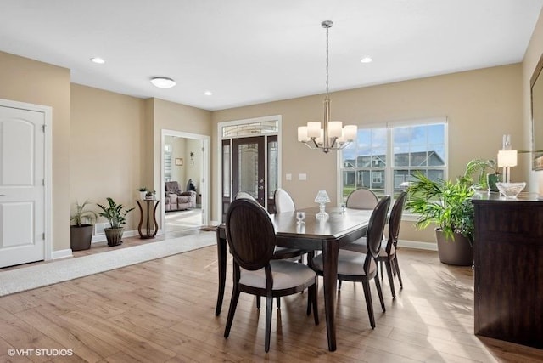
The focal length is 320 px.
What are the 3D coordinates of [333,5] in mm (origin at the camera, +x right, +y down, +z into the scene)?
(552, -1553, 2869)

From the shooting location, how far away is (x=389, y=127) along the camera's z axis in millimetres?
5172

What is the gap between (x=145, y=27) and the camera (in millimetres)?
3301

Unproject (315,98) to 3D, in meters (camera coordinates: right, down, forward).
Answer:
(0.80, -1.52, 5.94)

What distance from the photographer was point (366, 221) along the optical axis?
110 inches

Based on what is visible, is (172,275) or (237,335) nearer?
(237,335)

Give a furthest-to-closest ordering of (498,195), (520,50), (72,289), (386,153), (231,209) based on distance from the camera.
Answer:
(386,153)
(520,50)
(72,289)
(498,195)
(231,209)

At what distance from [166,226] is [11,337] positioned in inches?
198

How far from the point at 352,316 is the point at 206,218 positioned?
17.1 feet

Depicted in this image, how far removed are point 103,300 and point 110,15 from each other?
2637 millimetres

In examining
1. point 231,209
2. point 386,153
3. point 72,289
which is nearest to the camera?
point 231,209

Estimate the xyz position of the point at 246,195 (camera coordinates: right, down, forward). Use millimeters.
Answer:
(-245, 141, 3176)

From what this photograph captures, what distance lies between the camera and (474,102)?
14.9 feet

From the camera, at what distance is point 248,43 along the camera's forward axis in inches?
145

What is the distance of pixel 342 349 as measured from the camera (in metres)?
2.07

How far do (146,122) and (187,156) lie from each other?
5356 mm

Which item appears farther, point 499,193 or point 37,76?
point 37,76

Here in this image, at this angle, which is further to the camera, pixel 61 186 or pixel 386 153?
pixel 386 153

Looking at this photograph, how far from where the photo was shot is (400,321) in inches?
97.7

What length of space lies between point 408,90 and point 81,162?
539 cm

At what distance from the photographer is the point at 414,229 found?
198 inches

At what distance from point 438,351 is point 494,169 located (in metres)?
3.23

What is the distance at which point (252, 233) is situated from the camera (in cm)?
204
